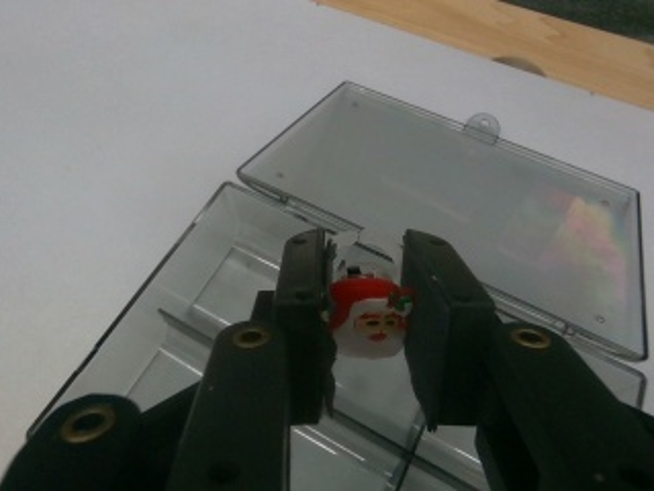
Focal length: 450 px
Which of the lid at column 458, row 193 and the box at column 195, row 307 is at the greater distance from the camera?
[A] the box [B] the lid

[B]

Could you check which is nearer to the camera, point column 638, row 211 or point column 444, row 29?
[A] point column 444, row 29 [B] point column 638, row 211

[B]

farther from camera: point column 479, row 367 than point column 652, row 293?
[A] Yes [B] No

[B]

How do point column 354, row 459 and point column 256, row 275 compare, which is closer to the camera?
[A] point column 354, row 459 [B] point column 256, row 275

[A]

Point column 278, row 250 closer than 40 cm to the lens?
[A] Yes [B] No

[A]

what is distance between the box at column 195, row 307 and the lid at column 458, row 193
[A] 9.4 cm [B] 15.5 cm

[B]

